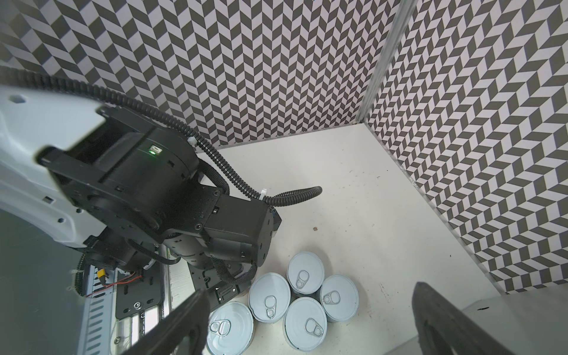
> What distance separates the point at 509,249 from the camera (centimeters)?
Approx. 47.5 centimeters
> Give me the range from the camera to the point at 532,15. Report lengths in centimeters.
Approx. 37.7 centimeters
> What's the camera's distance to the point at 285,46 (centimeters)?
Approx. 52.0 centimeters
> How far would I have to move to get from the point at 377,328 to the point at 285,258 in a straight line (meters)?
Approx. 0.227 meters
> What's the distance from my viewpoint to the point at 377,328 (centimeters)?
Approx. 39.8 centimeters
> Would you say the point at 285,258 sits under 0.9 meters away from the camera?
Yes
